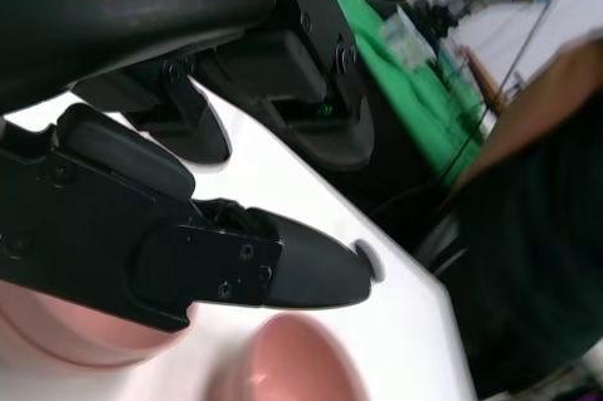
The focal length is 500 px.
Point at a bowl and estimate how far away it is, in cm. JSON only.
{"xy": [291, 390], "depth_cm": 37.2}
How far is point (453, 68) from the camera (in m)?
1.312
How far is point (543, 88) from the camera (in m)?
0.794
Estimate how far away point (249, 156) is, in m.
0.555
